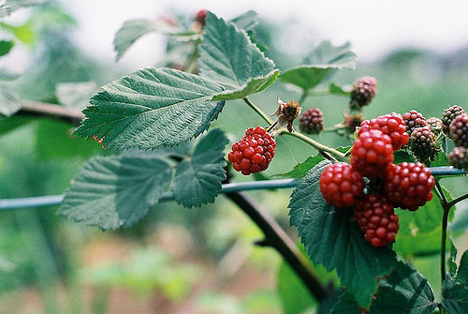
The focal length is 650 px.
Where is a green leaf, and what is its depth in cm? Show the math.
Location: (152, 110)
Edge pixels: (75, 132), (223, 89)
Size in pixels = sqrt((223 - 75)**2 + (132 - 89)**2) = 154 px
Physical size ~ 7.9 cm
Depth = focal length * physical size / size in pixels = 650 * 7.9 / 154 = 33.3 cm
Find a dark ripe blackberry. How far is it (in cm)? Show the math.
Location: (423, 144)
Edge pixels: (420, 127), (427, 163)
Size in pixels = sqrt((427 - 420)**2 + (163 - 127)**2) = 37 px
Physical size ~ 1.7 cm
Depth = focal length * physical size / size in pixels = 650 * 1.7 / 37 = 29.9 cm
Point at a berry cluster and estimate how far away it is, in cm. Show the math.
Location: (377, 179)
Edge pixels: (371, 243), (386, 114)
Size in pixels = sqrt((386 - 371)**2 + (243 - 114)**2) = 130 px
Physical size ~ 5.9 cm
Depth = focal length * physical size / size in pixels = 650 * 5.9 / 130 = 29.5 cm
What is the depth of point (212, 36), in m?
0.376
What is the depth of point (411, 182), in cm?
29.0
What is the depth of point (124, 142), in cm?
32.7
